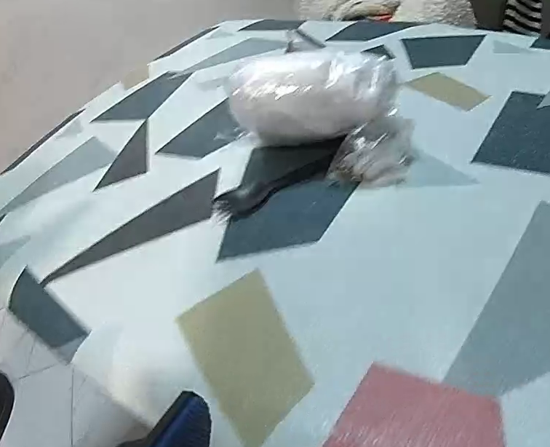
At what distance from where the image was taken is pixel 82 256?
301 mm

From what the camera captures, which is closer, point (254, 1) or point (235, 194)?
point (235, 194)

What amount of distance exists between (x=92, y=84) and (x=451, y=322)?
1.256 m

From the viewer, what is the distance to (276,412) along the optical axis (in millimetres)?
173

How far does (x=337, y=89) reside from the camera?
26.1 cm

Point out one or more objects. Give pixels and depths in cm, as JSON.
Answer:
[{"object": "small crumpled wad", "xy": [373, 154], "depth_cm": 27.6}]

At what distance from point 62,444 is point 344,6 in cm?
107.7

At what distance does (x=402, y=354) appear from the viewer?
0.177 meters

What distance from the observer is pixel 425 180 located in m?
0.268

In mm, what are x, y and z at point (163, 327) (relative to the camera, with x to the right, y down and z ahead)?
(-61, 52, 227)

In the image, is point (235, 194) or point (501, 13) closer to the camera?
point (235, 194)

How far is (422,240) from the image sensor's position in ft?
0.744

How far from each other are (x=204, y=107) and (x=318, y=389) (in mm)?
351

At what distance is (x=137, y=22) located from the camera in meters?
1.113

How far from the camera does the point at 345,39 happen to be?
55.9 cm

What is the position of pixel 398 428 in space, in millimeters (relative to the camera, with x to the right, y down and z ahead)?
(44, 77, 152)

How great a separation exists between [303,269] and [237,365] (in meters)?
0.064
